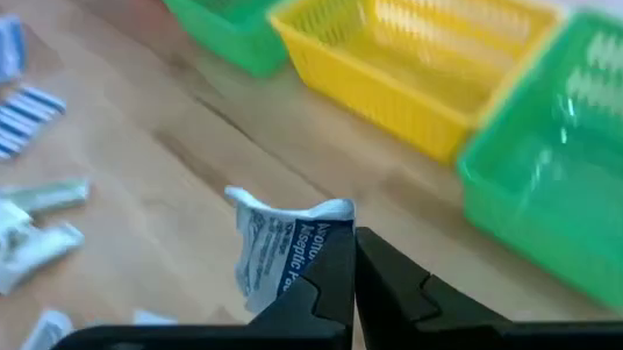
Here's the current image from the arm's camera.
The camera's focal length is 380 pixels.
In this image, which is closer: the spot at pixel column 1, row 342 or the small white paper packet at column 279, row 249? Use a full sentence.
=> Between the spot at pixel column 1, row 342 and the small white paper packet at column 279, row 249, the lens is nearest to the small white paper packet at column 279, row 249.
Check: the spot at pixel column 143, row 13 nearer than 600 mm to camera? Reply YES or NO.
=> YES
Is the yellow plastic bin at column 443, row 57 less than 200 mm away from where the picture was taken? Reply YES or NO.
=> NO
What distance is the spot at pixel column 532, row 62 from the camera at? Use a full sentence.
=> The distance from the camera to the spot at pixel column 532, row 62 is 203 mm.
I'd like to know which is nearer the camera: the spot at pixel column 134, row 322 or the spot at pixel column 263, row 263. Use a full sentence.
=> For the spot at pixel column 134, row 322 versus the spot at pixel column 263, row 263, closer to the camera is the spot at pixel column 263, row 263.
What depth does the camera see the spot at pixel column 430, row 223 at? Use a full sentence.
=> The camera is separated from the spot at pixel column 430, row 223 by 220 mm.
